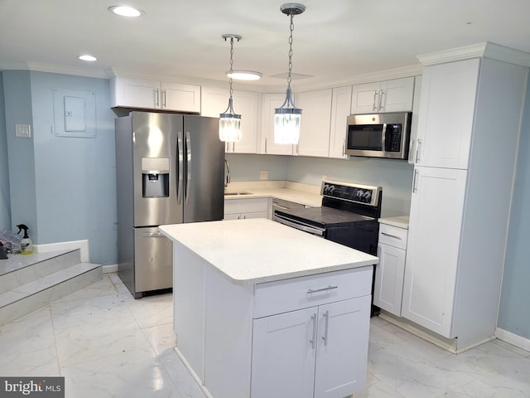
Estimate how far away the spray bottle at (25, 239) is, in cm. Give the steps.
Endpoints: (21, 223), (28, 254)
True size ≈ 30.9 cm
Size in the image = √((28 − 21)² + (254 − 223)²) = 32 px
Focal length ≈ 390 px
Distance from the camera = focal length × true size ÷ size in the image = 390 × 30.9 ÷ 32 = 376.6 cm
